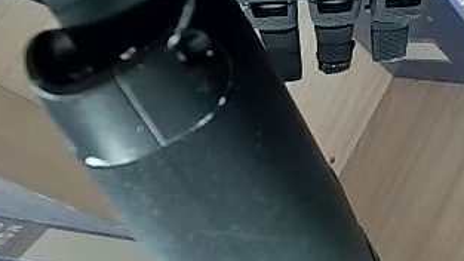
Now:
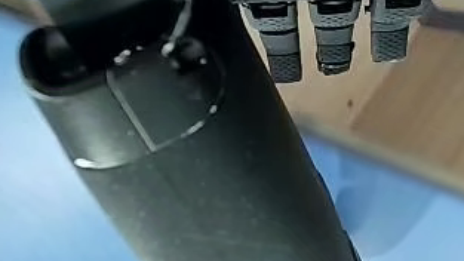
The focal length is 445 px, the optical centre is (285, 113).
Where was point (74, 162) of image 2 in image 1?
on the gripper
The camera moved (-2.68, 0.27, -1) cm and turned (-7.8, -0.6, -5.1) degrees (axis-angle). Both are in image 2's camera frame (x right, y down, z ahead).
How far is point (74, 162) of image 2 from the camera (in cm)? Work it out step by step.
Same point in image 1: it moves with the camera, so can't triangulate
Estimated depth ≈ 6.6 cm
